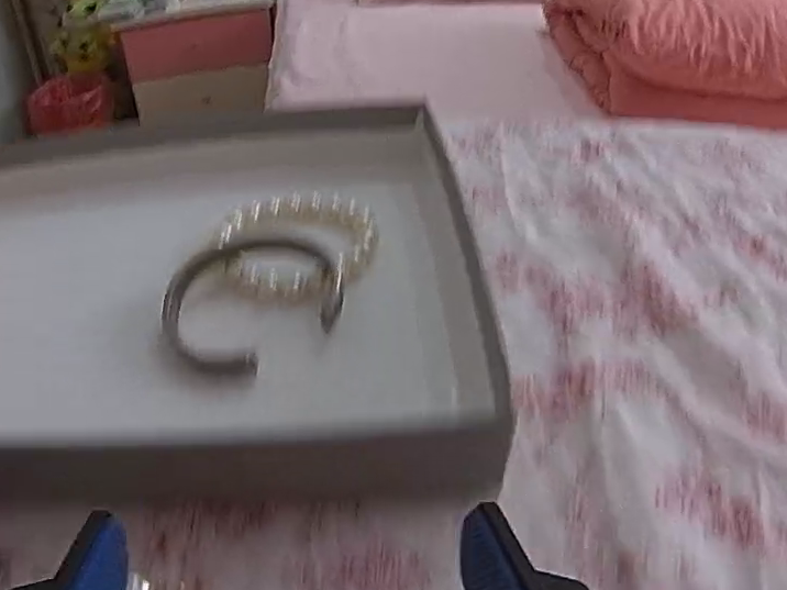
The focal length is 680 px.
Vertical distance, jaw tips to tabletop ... 5.1 centimetres
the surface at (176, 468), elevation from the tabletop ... 2.3 centimetres
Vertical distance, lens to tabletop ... 16.6 centimetres
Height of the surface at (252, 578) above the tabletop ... 0.0 centimetres
